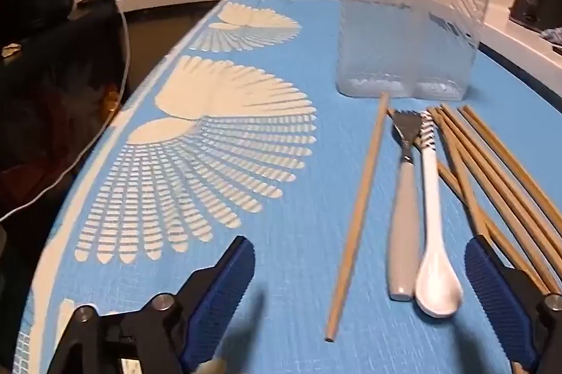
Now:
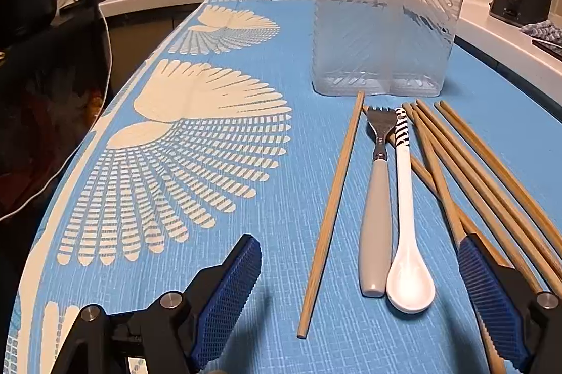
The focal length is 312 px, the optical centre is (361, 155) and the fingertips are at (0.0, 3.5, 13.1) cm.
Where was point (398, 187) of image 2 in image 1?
[424, 191]
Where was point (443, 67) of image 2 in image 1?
[467, 72]
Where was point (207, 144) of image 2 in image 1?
[232, 143]
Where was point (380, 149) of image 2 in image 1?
[406, 152]
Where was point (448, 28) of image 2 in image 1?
[473, 33]
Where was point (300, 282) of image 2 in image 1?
[328, 285]
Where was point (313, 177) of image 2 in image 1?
[339, 178]
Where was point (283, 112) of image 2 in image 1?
[308, 113]
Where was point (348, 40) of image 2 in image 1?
[373, 42]
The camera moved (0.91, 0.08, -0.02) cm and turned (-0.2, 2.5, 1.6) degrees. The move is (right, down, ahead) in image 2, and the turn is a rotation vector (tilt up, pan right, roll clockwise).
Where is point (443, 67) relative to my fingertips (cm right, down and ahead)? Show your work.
In image 1: (467, 72)
Lens distortion: small
Corrected for the turn = (467, 72) rotated by (0.2, -2.5, -1.6) degrees = (450, 69)
Disparity in x = 450 - 443 = 7 px, too small to triangulate
Estimated depth ≈ 31.5 cm
Right of the camera ≈ 8.8 cm
Down from the camera ≈ -9.4 cm
From the fingertips = (right, down, depth) - fingertips = (8.8, -9.4, 31.5) - (0.0, 3.5, 13.1) = (8.8, -12.9, 18.4) cm
Between the fingers? no
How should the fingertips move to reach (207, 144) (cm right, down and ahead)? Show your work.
In image 1: (232, 143)
Lens distortion: too large to triangulate
Estimated depth ≈ 21.0 cm
Right of the camera ≈ -11.3 cm
Down from the camera ≈ -0.8 cm
From the fingertips = (right, down, depth) - fingertips = (-11.3, -0.8, 21.0) - (0.0, 3.5, 13.1) = (-11.3, -4.3, 7.9) cm
Between the fingers? no
